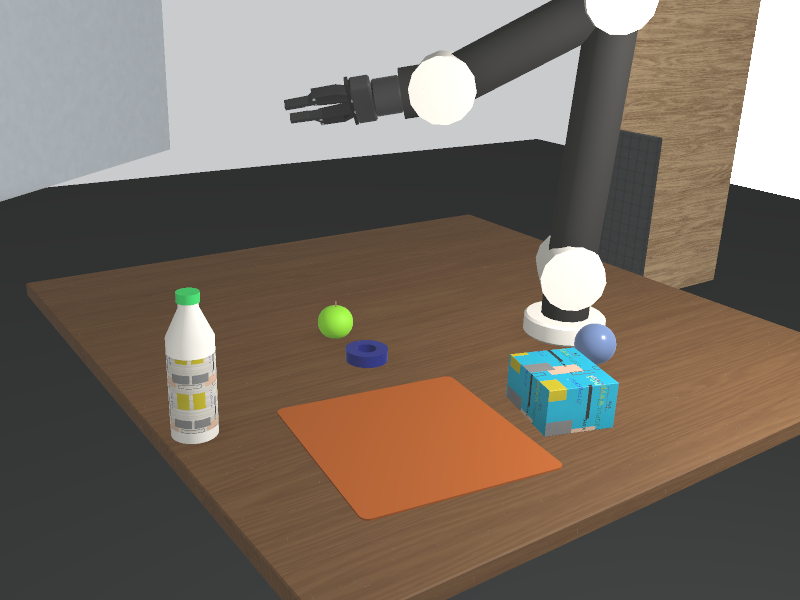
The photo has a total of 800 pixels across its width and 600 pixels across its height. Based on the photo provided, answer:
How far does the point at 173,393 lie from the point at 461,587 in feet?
1.460

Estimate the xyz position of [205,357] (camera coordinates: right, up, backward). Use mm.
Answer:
(-246, -73, -1089)

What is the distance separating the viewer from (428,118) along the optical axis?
1.378 m

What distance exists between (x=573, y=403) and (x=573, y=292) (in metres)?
0.319

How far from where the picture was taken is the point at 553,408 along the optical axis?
3.796 feet

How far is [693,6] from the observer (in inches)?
127.77

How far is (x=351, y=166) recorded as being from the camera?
596.0cm

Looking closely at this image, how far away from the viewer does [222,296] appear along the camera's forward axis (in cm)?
163.6

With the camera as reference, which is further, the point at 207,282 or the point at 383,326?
the point at 207,282

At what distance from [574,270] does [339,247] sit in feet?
2.252

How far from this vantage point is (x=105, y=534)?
1.985 meters

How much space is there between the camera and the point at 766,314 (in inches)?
137.58

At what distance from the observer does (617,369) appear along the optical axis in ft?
4.545

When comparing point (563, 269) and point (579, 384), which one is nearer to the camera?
point (579, 384)

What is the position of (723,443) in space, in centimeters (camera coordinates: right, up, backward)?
(43.9, -19.5, -117.0)

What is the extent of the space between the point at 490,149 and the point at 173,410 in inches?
231.44

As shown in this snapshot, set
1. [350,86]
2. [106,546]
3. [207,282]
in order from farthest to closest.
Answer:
[106,546]
[207,282]
[350,86]
